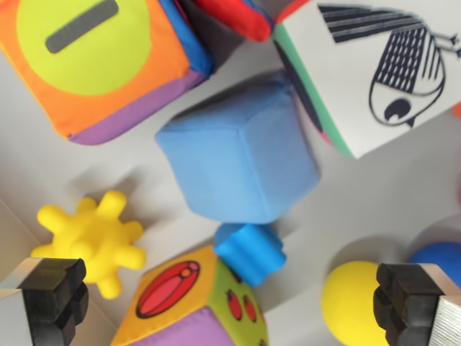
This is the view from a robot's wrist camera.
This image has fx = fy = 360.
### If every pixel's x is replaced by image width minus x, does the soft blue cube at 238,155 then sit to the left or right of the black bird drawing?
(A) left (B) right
(B)

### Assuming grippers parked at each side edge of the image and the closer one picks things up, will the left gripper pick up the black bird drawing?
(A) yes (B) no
(B)

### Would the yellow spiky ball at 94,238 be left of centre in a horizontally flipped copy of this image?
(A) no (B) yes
(A)

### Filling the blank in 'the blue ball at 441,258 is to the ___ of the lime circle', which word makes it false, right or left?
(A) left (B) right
(A)

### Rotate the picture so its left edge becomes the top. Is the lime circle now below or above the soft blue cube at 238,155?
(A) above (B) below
(A)

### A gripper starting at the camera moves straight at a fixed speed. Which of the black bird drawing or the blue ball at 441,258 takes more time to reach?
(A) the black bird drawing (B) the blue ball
(B)

